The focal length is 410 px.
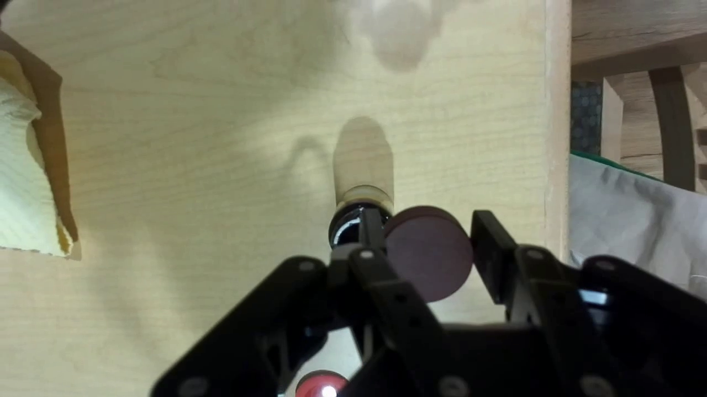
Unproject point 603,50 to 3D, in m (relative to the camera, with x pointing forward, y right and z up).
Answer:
(1.020, 0.623, 0.376)

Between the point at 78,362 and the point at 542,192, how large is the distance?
440mm

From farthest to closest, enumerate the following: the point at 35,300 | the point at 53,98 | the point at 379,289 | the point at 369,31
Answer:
1. the point at 35,300
2. the point at 53,98
3. the point at 369,31
4. the point at 379,289

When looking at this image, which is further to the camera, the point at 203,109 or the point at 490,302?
the point at 490,302

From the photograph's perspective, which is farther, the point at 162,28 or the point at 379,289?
the point at 162,28

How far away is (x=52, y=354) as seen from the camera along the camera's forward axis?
1.237ft

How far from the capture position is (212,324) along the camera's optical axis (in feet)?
1.189

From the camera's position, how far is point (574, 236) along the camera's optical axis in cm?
45.2

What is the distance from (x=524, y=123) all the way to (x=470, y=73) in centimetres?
5.7

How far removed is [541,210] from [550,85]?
0.098m

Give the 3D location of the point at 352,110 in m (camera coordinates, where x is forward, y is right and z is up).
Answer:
(0.317, -0.002, 0.070)

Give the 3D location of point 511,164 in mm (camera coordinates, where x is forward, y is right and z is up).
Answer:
(321, 123, 28)

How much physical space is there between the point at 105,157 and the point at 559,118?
365 mm

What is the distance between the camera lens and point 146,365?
14.75 inches

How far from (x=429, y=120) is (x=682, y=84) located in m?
0.407

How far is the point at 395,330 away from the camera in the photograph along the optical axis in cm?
8.7

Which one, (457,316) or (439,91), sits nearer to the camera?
(439,91)

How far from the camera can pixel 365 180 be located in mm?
329

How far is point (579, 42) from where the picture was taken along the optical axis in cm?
101.7

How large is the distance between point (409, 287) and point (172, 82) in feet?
0.955

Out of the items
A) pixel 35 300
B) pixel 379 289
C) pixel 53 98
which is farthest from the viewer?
pixel 35 300

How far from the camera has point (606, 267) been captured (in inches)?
4.67

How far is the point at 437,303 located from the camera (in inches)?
13.83
